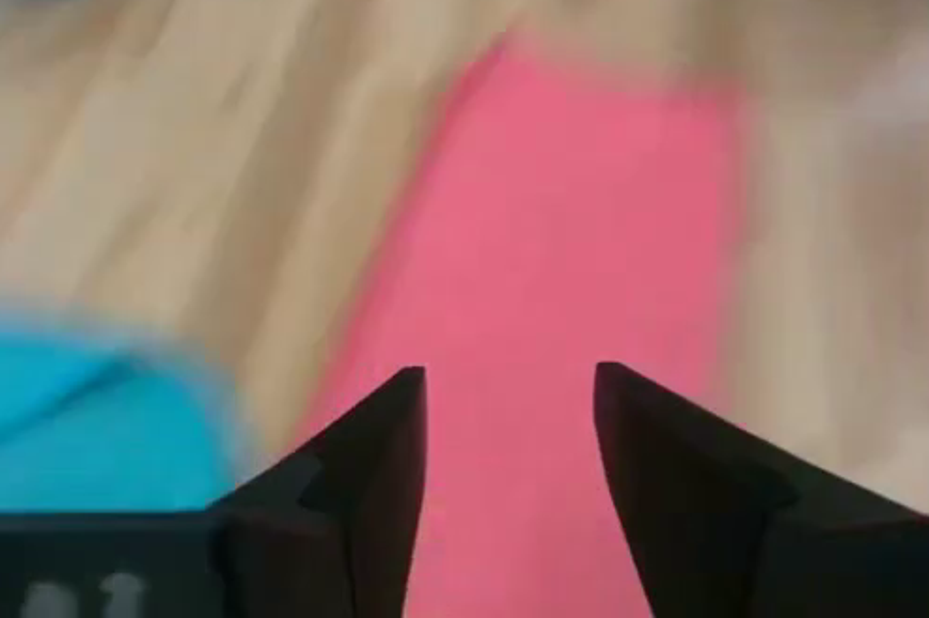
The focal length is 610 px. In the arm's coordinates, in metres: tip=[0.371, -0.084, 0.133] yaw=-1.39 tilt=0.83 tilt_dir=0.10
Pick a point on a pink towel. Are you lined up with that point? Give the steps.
Pink towel: pixel (551, 263)
Where the gripper would land if lowered vertically: (450, 501)
Error right in the image ≈ 0.045 m
Error up in the image ≈ 0.103 m
Image right, in the arm's axes = (cos(yaw), sin(yaw)) = (cos(-1.39), sin(-1.39)) = (0.180, -0.984)
Image up, in the arm's axes = (-sin(yaw), cos(yaw)) = (0.984, 0.180)
Move = error right × image right + error up × image up = 0.045 × (0.180, -0.984) + 0.103 × (0.984, 0.180) = (0.109, -0.026) m
Target = tip + move = (0.371, -0.084) + (0.109, -0.026) = (0.480, -0.110) m
Distance to move = √(0.109² + (-0.026)²) = 0.112 m
Lined up (within 0.02 m)? 0.112 ≥ 0.02, so no
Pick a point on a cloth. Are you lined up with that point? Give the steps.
Cloth: pixel (14, 419)
Where the gripper would land if lowered vertically: (450, 501)
Error right in the image ≈ -0.166 m
Error up in the image ≈ 0.027 m
Image right, in the arm's axes = (cos(yaw), sin(yaw)) = (cos(-1.39), sin(-1.39)) = (0.180, -0.984)
Image up, in the arm's axes = (-sin(yaw), cos(yaw)) = (0.984, 0.180)
Move = error right × image right + error up × image up = -0.166 × (0.180, -0.984) + 0.027 × (0.984, 0.180) = (-0.003, 0.168) m
Target = tip + move = (0.371, -0.084) + (-0.003, 0.168) = (0.368, 0.084) m
Distance to move = √((-0.003)² + 0.168²) = 0.168 m
Lined up (within 0.02 m)? 0.168 ≥ 0.02, so no
